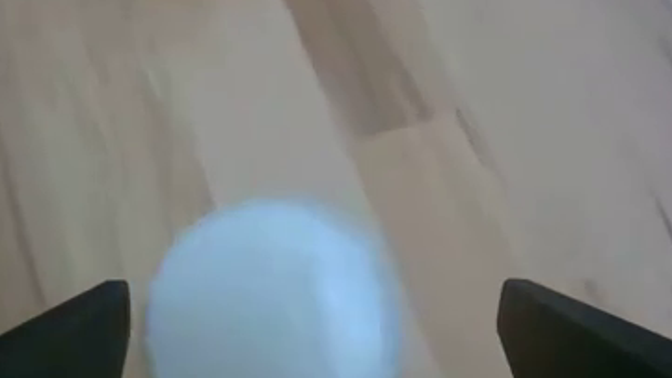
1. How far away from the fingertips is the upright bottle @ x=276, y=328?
1.1 centimeters
